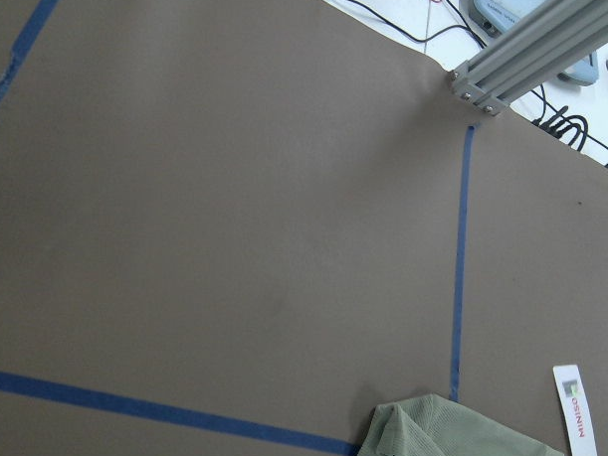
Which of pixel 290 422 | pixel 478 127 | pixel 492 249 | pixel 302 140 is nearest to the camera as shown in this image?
pixel 290 422

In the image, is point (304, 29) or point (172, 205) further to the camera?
point (304, 29)

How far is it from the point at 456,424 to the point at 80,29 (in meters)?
0.425

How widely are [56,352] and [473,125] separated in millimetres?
452

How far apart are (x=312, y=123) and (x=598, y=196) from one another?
0.412m

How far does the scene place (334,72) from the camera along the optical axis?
1.447 ft

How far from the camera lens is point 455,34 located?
0.727 metres

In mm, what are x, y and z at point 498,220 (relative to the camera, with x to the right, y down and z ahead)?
(204, -8, 486)

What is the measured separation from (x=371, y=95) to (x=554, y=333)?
306mm

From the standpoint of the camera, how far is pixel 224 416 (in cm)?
30.3

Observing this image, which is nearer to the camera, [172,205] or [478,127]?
[172,205]

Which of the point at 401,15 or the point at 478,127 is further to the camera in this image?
the point at 401,15

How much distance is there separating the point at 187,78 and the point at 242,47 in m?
0.064

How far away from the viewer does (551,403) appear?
0.441 metres

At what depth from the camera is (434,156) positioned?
0.470 m

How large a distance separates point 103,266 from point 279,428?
0.523ft

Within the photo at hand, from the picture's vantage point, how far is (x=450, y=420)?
1.250ft

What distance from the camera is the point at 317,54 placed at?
1.437 ft

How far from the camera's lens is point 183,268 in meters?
0.320

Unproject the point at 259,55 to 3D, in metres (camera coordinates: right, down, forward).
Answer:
(-0.039, -0.151, 0.406)

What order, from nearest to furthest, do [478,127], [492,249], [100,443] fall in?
[100,443], [492,249], [478,127]

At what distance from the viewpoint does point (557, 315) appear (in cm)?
48.3

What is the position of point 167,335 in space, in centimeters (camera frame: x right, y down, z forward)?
(-8.9, 7.0, 30.2)
